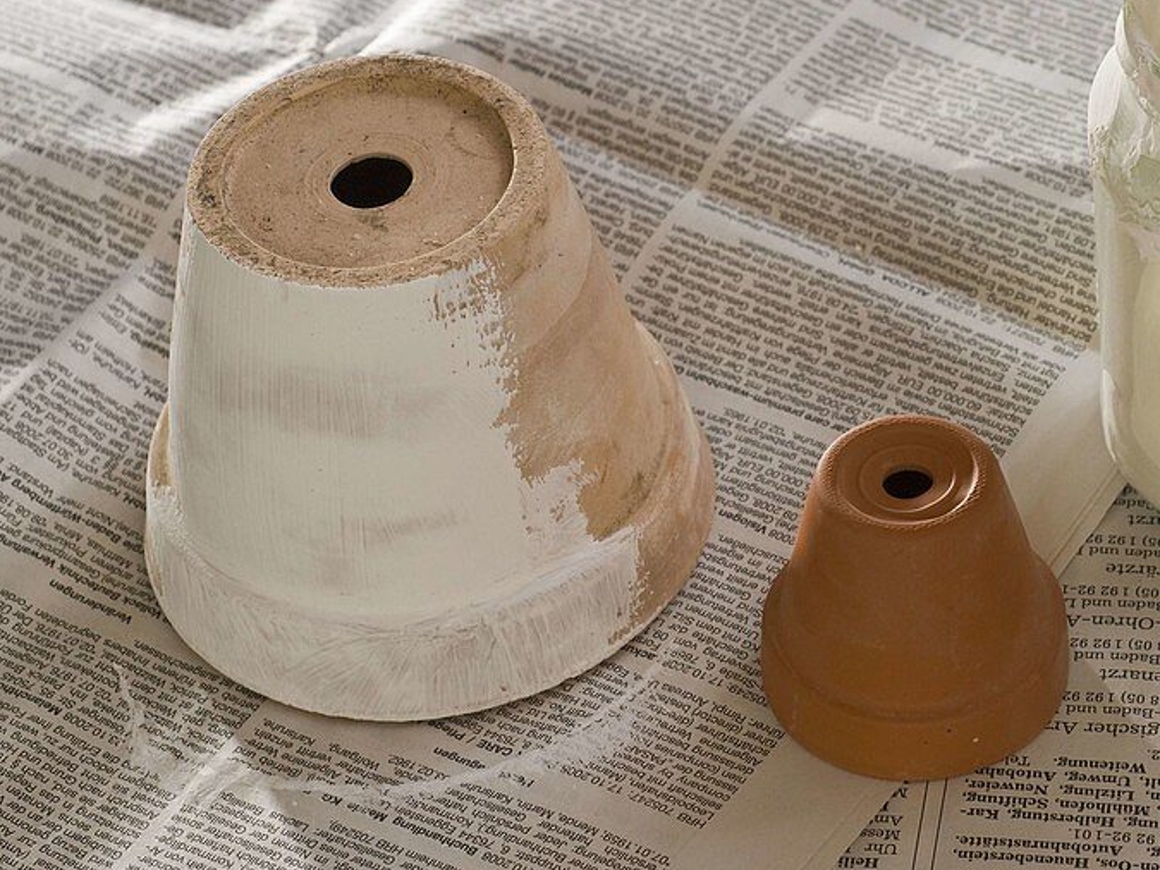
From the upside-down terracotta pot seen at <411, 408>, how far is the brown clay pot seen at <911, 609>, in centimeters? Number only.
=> 10.4
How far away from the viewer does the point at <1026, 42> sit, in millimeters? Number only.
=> 766
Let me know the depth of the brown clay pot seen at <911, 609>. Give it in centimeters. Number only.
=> 59.1
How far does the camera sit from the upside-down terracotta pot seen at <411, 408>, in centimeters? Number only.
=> 58.6
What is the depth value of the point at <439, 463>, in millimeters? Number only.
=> 593
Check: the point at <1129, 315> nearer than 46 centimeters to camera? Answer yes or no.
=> No
